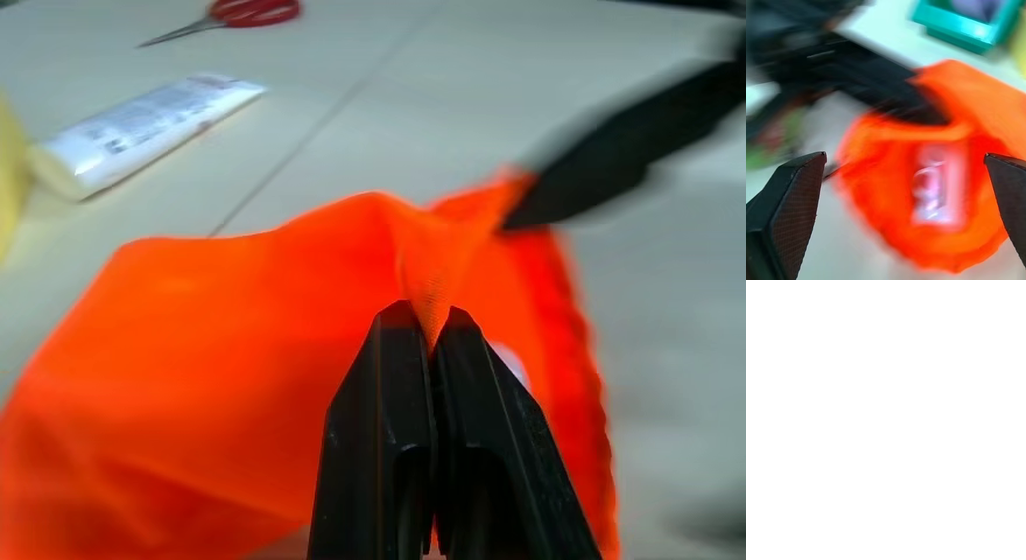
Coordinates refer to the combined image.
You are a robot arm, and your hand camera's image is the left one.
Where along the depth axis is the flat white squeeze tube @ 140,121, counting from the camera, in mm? 281 mm, roughly.
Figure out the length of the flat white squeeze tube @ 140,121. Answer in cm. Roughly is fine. It's 16 cm long.
